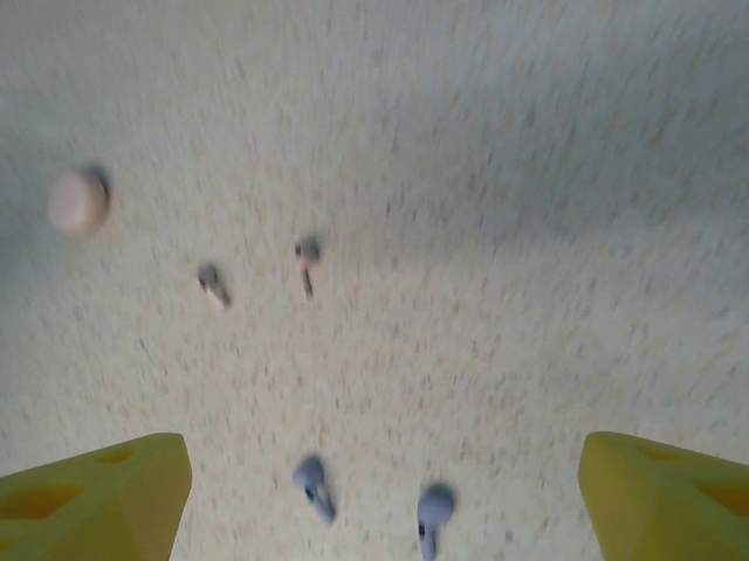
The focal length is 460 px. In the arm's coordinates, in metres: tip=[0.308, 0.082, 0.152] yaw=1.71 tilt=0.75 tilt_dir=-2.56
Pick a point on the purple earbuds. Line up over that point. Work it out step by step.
Purple earbuds: pixel (313, 487)
Spot straight below the gripper: (489, 411)
Gap right in the picture: about -0.092 m
Gap up in the picture: about -0.041 m
Picture right, in the arm's axes = (cos(yaw), sin(yaw)) = (cos(1.71), sin(1.71)) = (-0.139, 0.990)
Picture up, in the arm's axes = (-sin(yaw), cos(yaw)) = (-0.990, -0.139)
Move = gap right * picture right + gap up * picture up = -0.092 * (-0.139, 0.990) + (-0.041) * (-0.990, -0.139) = (0.053, -0.085) m
Target = tip + move = (0.308, 0.082) + (0.053, -0.085) = (0.361, -0.003) m
Distance to move = sqrt(0.053^2 + (-0.085)^2) = 0.100 m
Already lined up (within 0.02 m)? 0.100 >= 0.02, so no
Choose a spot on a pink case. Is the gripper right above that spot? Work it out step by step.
Pink case: pixel (78, 202)
Spot straight below the gripper: (489, 411)
Gap right in the picture: about -0.284 m
Gap up in the picture: about 0.143 m
Picture right, in the arm's axes = (cos(yaw), sin(yaw)) = (cos(1.71), sin(1.71)) = (-0.139, 0.990)
Picture up, in the arm's axes = (-sin(yaw), cos(yaw)) = (-0.990, -0.139)
Move = gap right * picture right + gap up * picture up = -0.284 * (-0.139, 0.990) + 0.143 * (-0.990, -0.139) = (-0.102, -0.301) m
Target = tip + move = (0.308, 0.082) + (-0.102, -0.301) = (0.206, -0.219) m
Distance to move = sqrt((-0.102)^2 + (-0.301)^2) = 0.318 m
Lined up (within 0.02 m)? 0.318 >= 0.02, so no
